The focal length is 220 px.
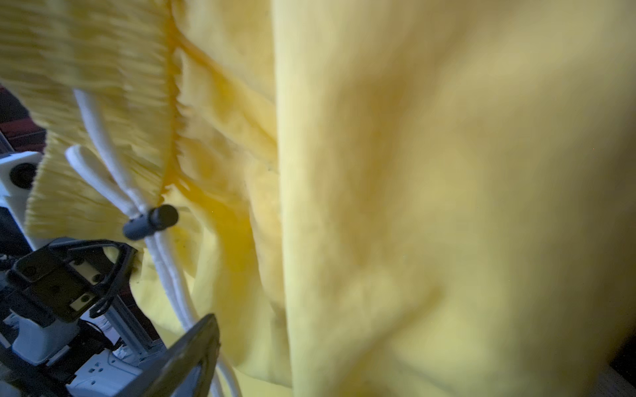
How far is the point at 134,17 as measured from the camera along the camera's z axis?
6.7cm

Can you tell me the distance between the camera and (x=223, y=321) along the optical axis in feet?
0.45

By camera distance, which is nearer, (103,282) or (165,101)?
(165,101)

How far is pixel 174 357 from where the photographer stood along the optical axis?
0.243 ft

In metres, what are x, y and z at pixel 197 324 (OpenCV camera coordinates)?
(-0.049, 0.047, 0.088)

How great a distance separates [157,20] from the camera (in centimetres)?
6.8

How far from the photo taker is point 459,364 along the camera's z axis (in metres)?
0.07

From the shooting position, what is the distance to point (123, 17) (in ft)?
0.22

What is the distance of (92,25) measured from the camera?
6.7 cm

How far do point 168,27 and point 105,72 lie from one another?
0.083ft

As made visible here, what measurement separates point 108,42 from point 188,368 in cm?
10.4

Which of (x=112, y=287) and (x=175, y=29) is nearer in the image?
(x=175, y=29)

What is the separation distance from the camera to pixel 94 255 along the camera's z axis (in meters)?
0.20

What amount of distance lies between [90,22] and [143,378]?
0.10 m

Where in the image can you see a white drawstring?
(99,137)

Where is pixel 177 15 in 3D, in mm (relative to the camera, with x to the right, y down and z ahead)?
(-46, -53, 70)

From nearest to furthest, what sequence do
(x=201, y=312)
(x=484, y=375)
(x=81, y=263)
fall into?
(x=484, y=375) < (x=201, y=312) < (x=81, y=263)
